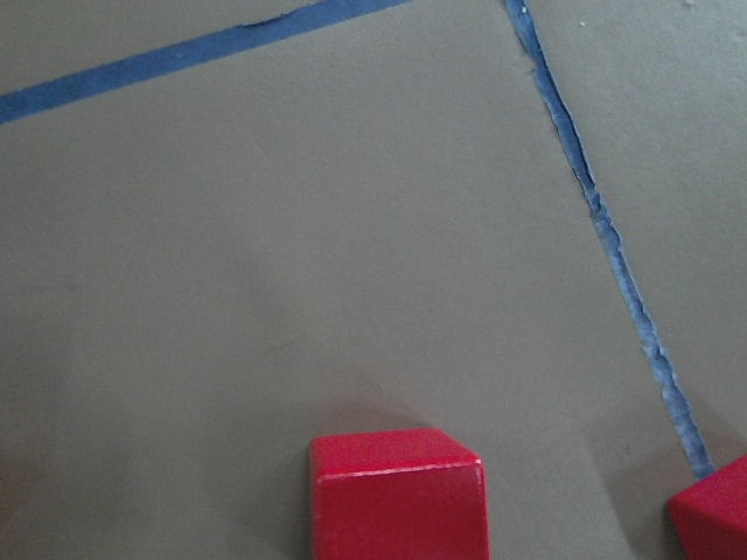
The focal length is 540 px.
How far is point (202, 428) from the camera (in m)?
0.194
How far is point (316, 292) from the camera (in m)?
0.205
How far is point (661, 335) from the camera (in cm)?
22.6
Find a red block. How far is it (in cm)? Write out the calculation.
Pixel: (398, 495)
Endpoints: (311, 497), (484, 493)
Size in pixels = √((484 - 311)² + (497 - 493)²) = 173 px
Real size ≈ 4.9 cm
Distance = focal length · real size / size in pixels = 540 · 4.9 / 173 = 15.3 cm
